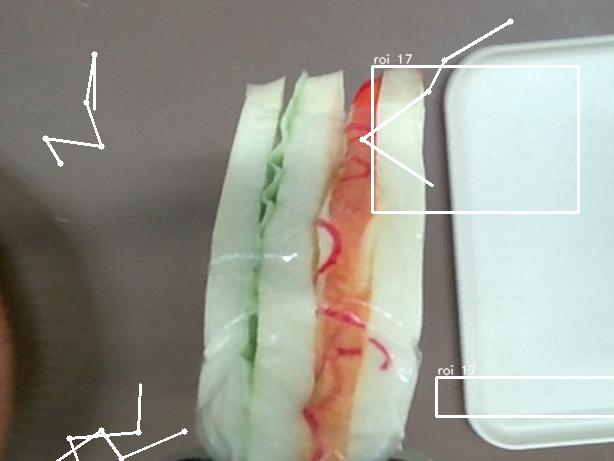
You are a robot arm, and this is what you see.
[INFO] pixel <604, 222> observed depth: 15.3 inches
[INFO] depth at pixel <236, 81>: 15.8 inches
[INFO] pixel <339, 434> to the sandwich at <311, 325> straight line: 0.9 inches
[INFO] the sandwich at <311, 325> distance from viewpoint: 5.3 inches
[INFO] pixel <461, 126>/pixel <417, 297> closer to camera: pixel <417, 297>
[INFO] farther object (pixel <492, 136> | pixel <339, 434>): pixel <492, 136>
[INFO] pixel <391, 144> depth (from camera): 6.4 inches
